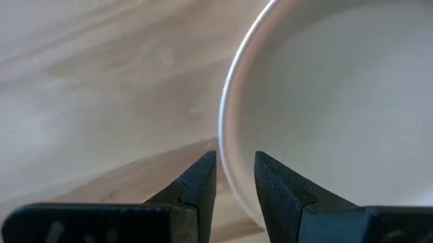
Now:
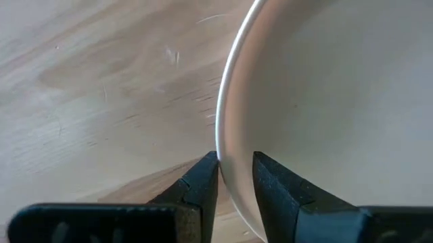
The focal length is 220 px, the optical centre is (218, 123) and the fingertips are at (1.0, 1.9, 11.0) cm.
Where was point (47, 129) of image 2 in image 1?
[44, 116]
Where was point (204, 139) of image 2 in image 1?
[196, 128]
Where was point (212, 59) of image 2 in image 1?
[205, 62]
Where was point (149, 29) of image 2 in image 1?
[150, 34]
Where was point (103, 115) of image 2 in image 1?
[100, 105]
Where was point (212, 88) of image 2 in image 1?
[207, 85]
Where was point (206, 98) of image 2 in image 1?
[199, 94]
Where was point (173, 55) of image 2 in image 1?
[170, 57]
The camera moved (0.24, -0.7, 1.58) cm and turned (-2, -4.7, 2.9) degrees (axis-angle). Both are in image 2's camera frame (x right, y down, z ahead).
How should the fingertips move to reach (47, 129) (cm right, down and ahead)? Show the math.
In image 1: (44, 116)
Lens distortion: small
Without the rotation = (44, 116) rotated by (2, 4.7, -2.9) degrees = (71, 117)
Shift in x = 71 - 47 = 24 px
Pixels from centre = 71 - 218 = -147 px
Depth = (focal length × move right - pixels from centre × move ahead) / shift = (220 × 0.24 - (-147) × 1.58) / 24 = (52.8 - (-232.26)) / 24 = 285.06 / 24 = 11.9 cm
Right of the camera ≈ -9.4 cm
Down from the camera ≈ 0.4 cm
From the fingertips = (right, down, depth) - fingertips = (-9.4, 0.4, 11.9) - (1.0, 1.9, 11.0) = (-10.4, -1.5, 0.9) cm
Between the fingers? no
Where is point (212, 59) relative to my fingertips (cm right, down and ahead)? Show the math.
In image 1: (205, 62)
Lens distortion: small
Without the rotation = (205, 62) rotated by (2, 4.7, -2.9) degrees = (220, 54)
Shift in x = 220 - 212 = 8 px, too small to triangulate
Depth by eye ≈ 10.1 cm
Right of the camera = (x - centre x) × depth / focal length = (212 - 218) × 10.1 / 220 = -0.3 cm
Down from the camera = (y - centre y) × depth / focal length = (59 - 123) × 10.1 / 220 = -2.9 cm
From the fingertips = (right, down, depth) - fingertips = (-0.3, -2.9, 10.1) - (1.0, 1.9, 11.0) = (-1.3, -4.8, -0.9) cm
Between the fingers? no
